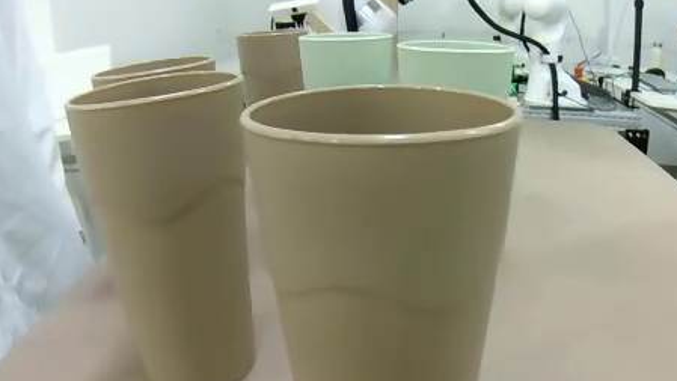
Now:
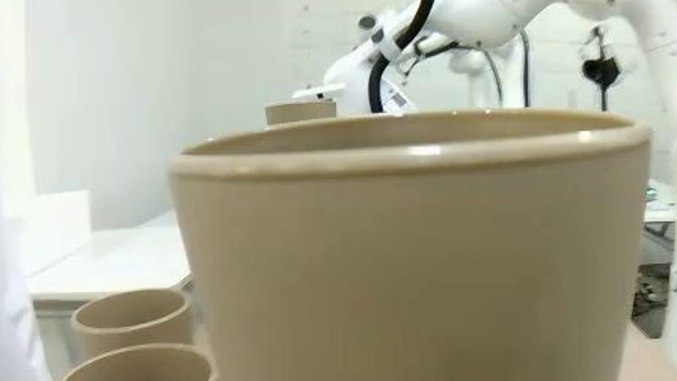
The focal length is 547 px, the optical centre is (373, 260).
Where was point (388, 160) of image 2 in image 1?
moved
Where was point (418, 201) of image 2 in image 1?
moved
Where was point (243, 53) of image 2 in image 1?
out of view
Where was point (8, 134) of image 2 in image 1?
out of view
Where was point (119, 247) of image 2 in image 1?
hidden
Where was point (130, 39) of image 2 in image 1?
out of view
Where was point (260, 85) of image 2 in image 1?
out of view
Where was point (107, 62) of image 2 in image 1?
out of view
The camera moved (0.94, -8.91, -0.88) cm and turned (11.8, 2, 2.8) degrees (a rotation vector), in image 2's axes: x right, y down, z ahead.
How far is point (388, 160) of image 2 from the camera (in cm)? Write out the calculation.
Match in image 1: it moved, so can't triangulate
Depth ≈ 5.4 cm
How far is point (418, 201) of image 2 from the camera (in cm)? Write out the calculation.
Match in image 1: it moved, so can't triangulate
Depth ≈ 5.5 cm
